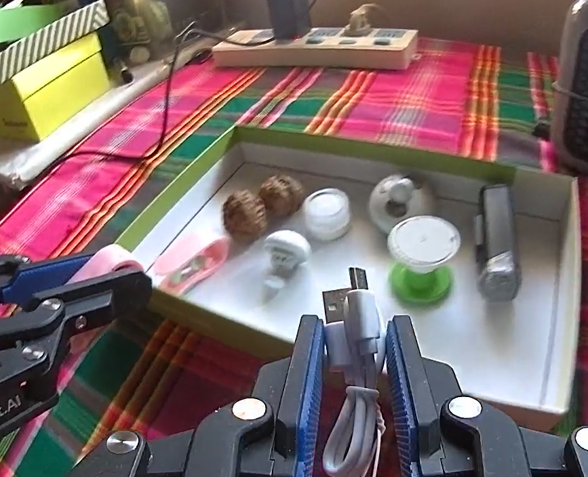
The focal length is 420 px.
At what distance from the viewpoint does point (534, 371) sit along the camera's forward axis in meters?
0.16

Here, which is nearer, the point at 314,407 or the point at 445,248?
the point at 314,407

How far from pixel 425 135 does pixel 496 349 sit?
0.19 metres

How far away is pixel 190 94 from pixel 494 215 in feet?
1.22

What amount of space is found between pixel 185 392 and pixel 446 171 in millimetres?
194

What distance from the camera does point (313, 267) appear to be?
0.24 meters

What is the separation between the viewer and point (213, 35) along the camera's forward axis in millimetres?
633

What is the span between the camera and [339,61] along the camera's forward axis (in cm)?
43.4

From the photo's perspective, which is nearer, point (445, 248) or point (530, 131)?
point (445, 248)

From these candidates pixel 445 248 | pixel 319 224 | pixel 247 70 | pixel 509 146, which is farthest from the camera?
pixel 247 70

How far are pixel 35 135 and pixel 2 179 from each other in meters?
0.07

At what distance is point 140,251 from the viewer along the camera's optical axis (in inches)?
9.69

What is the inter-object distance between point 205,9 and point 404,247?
610mm

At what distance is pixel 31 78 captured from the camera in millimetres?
421

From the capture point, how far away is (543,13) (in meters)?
0.42

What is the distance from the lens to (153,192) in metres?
0.32

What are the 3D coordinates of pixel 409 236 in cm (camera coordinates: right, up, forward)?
(5.6, 0.1, 19.7)

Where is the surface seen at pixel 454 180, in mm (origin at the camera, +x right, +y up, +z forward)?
(98, 35, 241)

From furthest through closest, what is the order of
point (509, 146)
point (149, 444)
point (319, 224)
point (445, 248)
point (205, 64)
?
1. point (205, 64)
2. point (509, 146)
3. point (319, 224)
4. point (445, 248)
5. point (149, 444)

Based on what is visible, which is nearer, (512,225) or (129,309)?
(129,309)

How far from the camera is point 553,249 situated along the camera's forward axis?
0.21 meters

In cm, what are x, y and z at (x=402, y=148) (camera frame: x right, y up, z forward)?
(6.6, 5.6, 24.6)

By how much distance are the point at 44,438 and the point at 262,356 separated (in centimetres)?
13.9
